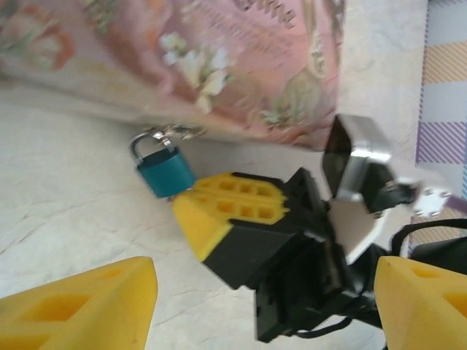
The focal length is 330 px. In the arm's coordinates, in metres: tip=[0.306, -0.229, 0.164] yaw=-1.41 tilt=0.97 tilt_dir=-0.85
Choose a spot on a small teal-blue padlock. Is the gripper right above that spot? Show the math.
Small teal-blue padlock: pixel (164, 169)
Spot straight below the gripper: (64, 213)
Offset right in the picture ~ 0.029 m
Offset up in the picture ~ 0.025 m
Picture right, in the arm's axes = (cos(yaw), sin(yaw)) = (cos(-1.41), sin(-1.41)) = (0.160, -0.987)
Picture up, in the arm's axes = (-sin(yaw), cos(yaw)) = (0.987, 0.160)
Move = offset right * picture right + offset up * picture up = 0.029 * (0.160, -0.987) + 0.025 * (0.987, 0.160) = (0.029, -0.025) m
New position = tip + move = (0.306, -0.229) + (0.029, -0.025) = (0.335, -0.254) m
Length of the move = sqrt(0.029**2 + (-0.025)**2) = 0.038 m
Lined up (within 0.02 m)? 0.038 >= 0.02, so no
